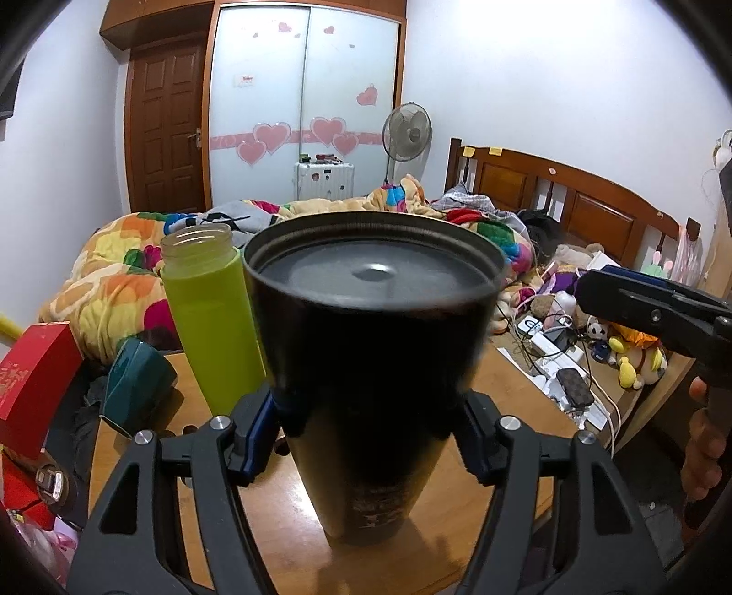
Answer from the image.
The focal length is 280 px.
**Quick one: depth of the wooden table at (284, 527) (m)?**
0.152 meters

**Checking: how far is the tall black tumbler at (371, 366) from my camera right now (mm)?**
51 millimeters

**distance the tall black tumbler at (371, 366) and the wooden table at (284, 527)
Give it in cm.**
20.1 centimeters

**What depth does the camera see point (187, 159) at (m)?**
1.984 meters

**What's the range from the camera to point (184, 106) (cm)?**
170.4 centimeters

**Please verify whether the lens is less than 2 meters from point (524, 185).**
yes

